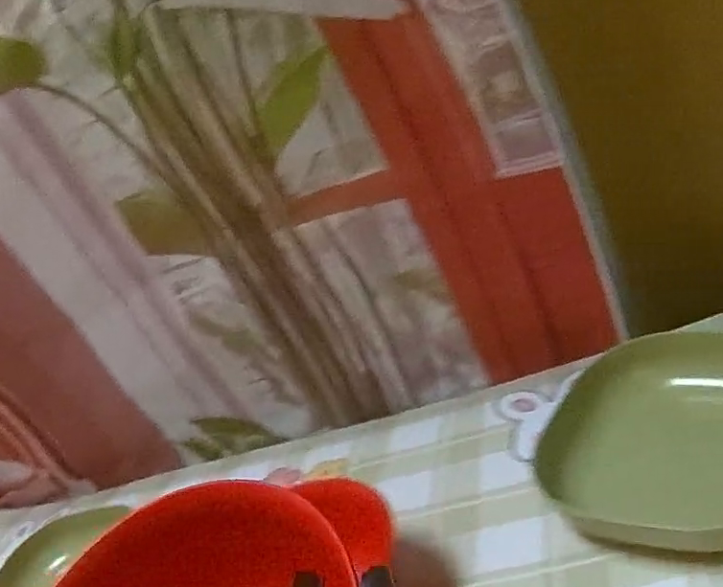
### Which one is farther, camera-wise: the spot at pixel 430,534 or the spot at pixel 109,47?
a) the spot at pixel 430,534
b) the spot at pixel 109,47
b

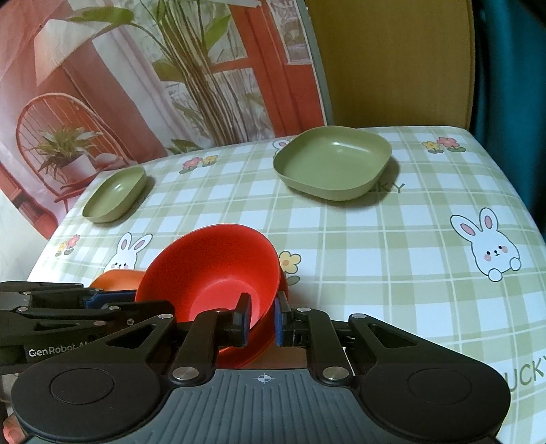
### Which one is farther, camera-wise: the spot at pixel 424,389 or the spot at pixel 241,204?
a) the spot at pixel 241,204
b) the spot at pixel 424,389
a

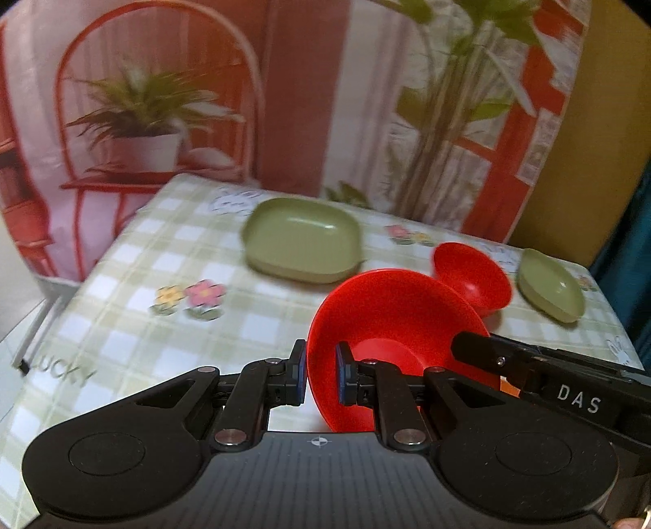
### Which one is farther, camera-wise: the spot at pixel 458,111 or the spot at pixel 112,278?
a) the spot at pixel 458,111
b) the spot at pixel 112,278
a

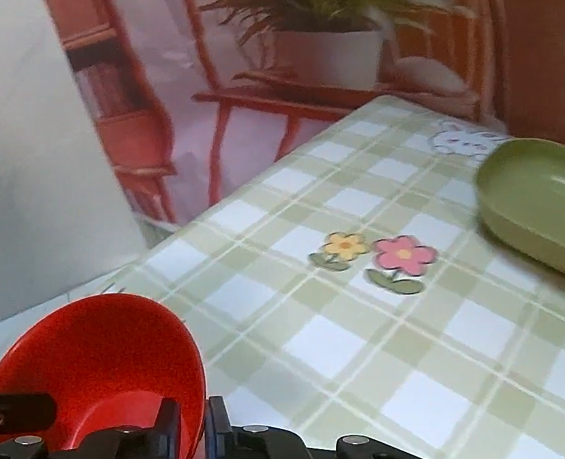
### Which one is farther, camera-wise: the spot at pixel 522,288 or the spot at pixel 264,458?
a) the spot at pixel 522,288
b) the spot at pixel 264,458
a

